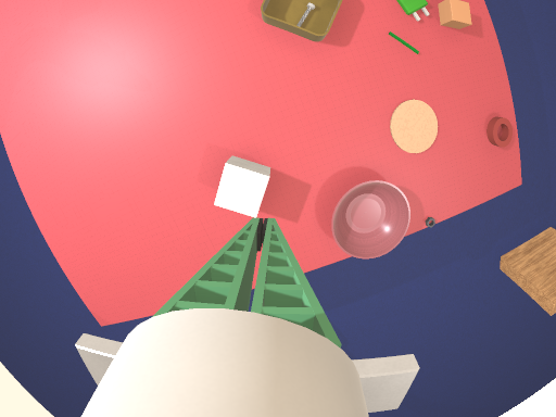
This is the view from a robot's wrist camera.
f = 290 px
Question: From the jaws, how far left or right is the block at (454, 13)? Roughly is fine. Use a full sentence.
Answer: The horizontal offset in the image from the tool tip to the block at (454, 13) is 275 millimeters to the right.

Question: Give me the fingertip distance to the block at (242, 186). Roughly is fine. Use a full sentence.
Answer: The straight-line distance between the gripper tips and the block at (242, 186) is 225 millimeters.

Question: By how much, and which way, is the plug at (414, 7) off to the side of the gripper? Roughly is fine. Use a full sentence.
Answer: The left/right gap between the gripper fingers and the plug at (414, 7) measures 215 millimeters to the right.

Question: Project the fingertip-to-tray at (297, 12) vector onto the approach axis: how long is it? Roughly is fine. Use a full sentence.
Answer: In the pointing direction, the distance still to close between the jaws and the tray at (297, 12) is 278 millimeters.

